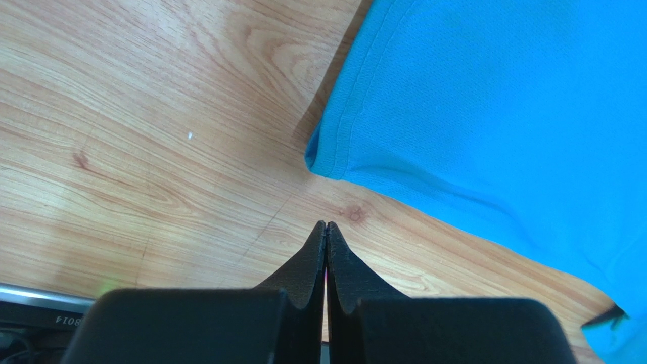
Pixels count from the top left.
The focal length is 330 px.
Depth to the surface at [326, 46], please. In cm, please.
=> 13.1 cm.
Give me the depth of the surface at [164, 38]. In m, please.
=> 0.118 m.
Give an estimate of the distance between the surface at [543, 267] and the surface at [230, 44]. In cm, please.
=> 27.9 cm.
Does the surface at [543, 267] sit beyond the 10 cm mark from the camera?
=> Yes.
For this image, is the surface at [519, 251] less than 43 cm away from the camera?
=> Yes.
